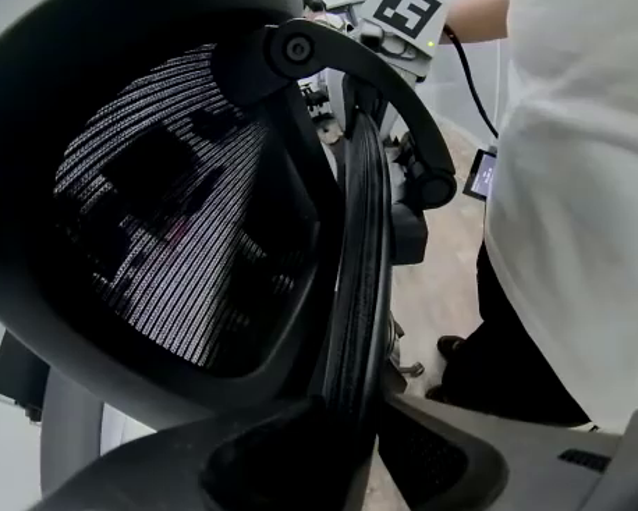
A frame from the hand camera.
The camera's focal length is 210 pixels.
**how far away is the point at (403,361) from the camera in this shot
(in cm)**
Estimated at 101.1 centimetres.

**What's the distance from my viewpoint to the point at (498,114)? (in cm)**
Somewhere near 124.7 centimetres.

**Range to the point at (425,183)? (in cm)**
31.0 centimetres from the camera.

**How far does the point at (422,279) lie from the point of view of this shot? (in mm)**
About 1247 millimetres from the camera.

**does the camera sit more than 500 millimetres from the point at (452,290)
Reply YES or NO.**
YES

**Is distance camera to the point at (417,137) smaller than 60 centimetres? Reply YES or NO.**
YES

